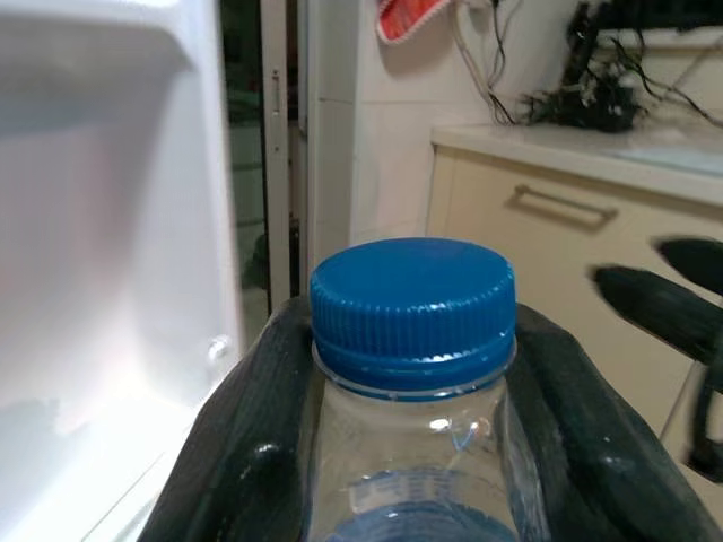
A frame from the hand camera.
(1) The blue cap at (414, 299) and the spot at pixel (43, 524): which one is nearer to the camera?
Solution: the blue cap at (414, 299)
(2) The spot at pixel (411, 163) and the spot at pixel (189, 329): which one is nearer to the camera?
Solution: the spot at pixel (189, 329)
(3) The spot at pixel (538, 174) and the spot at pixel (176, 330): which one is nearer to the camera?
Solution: the spot at pixel (176, 330)
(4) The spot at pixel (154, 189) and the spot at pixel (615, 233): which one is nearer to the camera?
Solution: the spot at pixel (154, 189)
